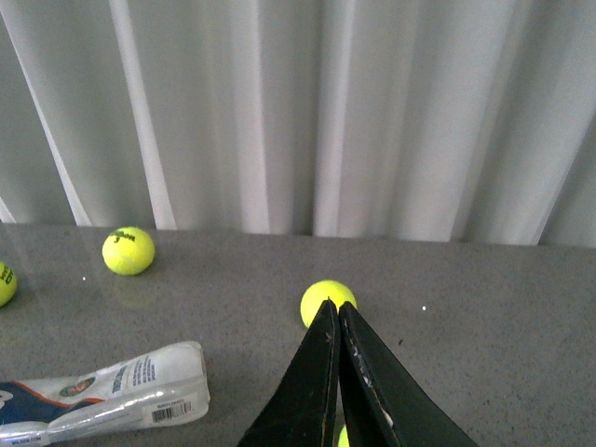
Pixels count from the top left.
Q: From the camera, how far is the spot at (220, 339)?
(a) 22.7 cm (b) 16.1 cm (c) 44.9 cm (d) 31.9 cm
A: c
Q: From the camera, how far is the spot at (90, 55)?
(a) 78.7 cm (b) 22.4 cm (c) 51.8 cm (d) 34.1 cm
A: c
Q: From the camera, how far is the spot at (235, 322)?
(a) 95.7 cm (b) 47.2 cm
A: b
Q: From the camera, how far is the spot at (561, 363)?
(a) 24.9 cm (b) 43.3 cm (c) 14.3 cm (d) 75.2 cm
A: b
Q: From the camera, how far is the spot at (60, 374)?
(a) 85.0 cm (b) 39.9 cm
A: b
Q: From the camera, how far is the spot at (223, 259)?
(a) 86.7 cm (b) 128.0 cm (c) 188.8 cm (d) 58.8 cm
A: d
